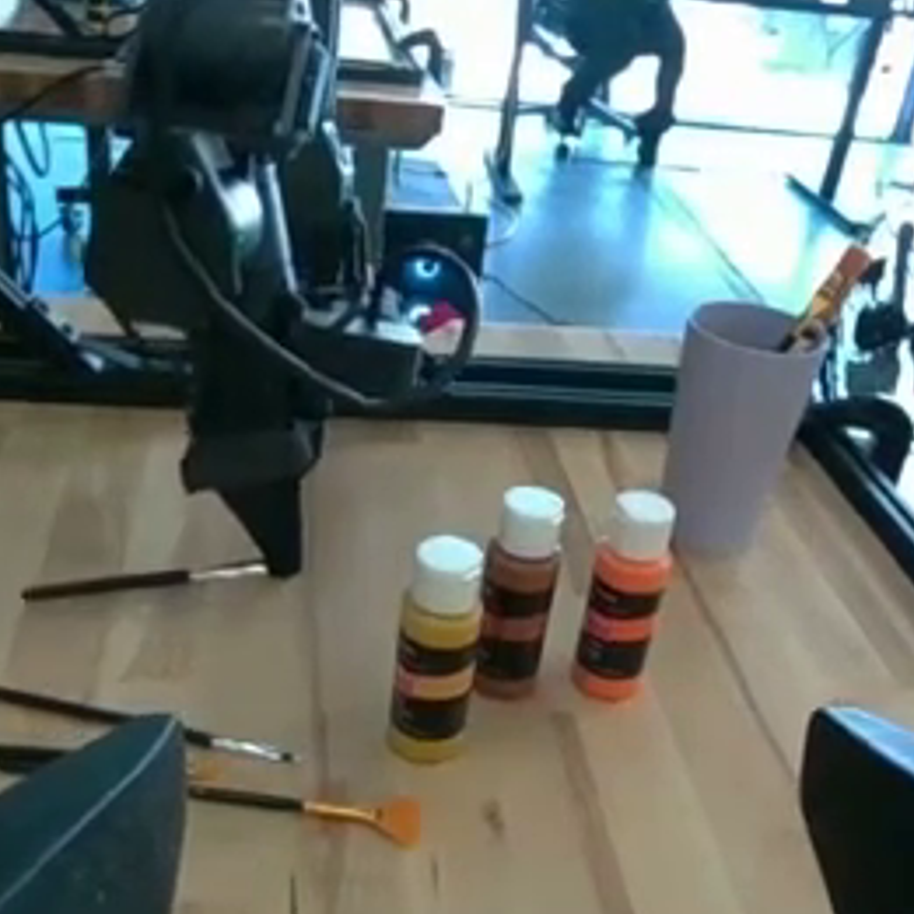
[request] If the robot shifts sideways to the camera's right, does it go away from or toward the purple cup?
[reply] Toward.
[request] Suppose the planner flips the frame vertically. Which side, right or left, holds the purple cup?
[reply] Right.
